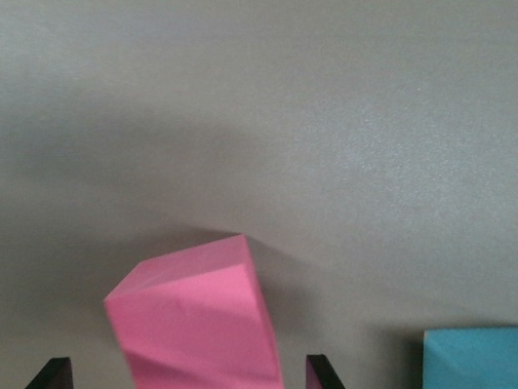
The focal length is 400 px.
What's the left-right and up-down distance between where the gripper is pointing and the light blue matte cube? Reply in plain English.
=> Lining up the fingers on the light blue matte cube means moving them 12.4 centimetres right and 0.6 centimetres down.
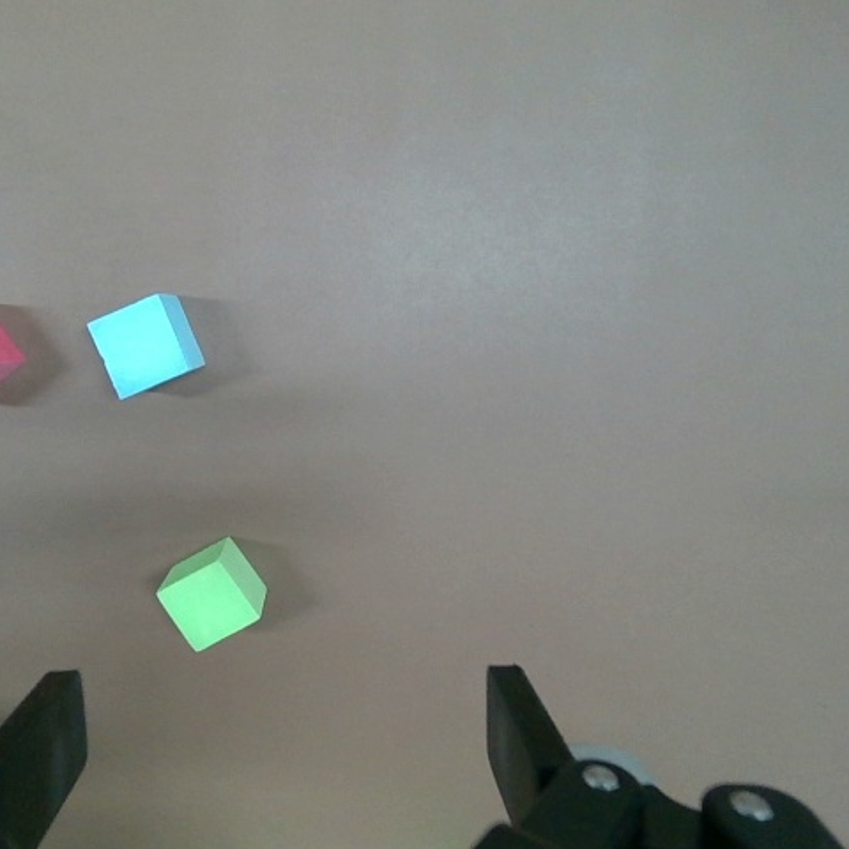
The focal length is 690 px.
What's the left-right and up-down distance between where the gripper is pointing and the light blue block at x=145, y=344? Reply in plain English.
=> Lining up the fingers on the light blue block at x=145, y=344 means moving them 12.3 centimetres left and 8.1 centimetres up.
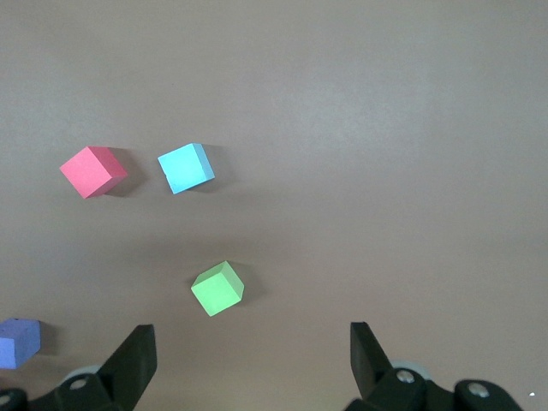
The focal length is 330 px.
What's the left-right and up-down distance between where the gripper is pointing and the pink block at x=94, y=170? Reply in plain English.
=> Lining up the fingers on the pink block at x=94, y=170 means moving them 26.4 centimetres left and 7.5 centimetres up.
